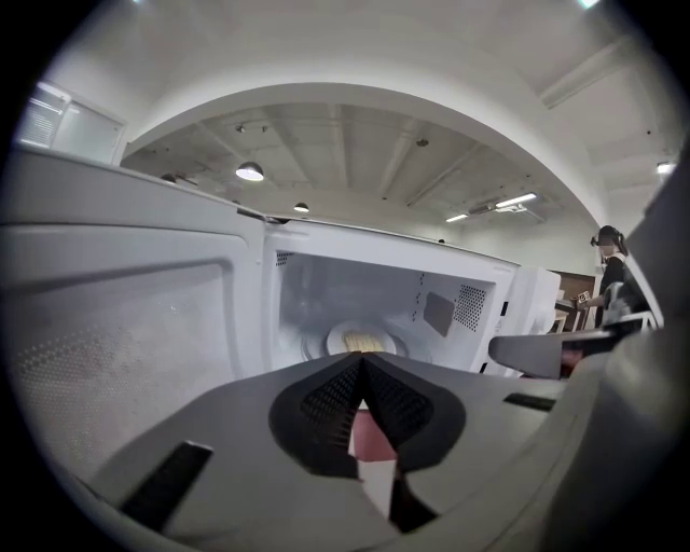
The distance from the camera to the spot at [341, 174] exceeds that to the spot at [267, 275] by 3493 mm.
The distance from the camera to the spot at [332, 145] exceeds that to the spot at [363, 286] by 2225 mm.
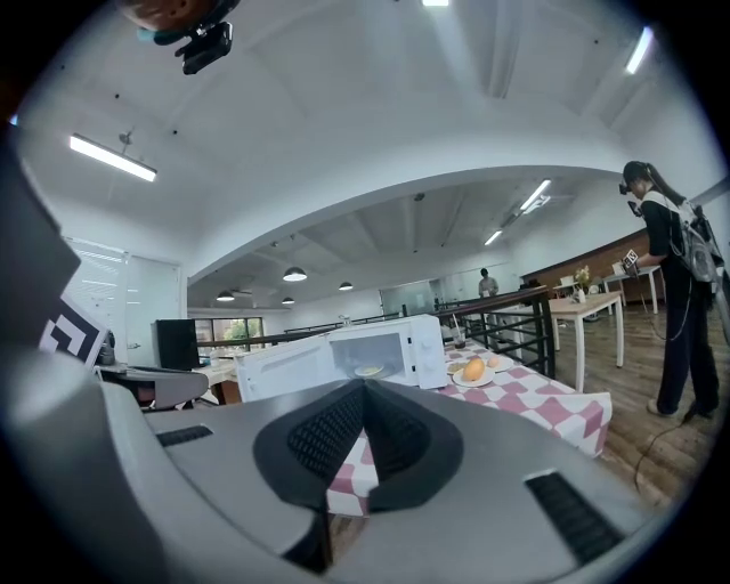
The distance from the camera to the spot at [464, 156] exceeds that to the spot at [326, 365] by 617 mm.
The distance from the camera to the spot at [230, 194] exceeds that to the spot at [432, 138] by 681 mm.
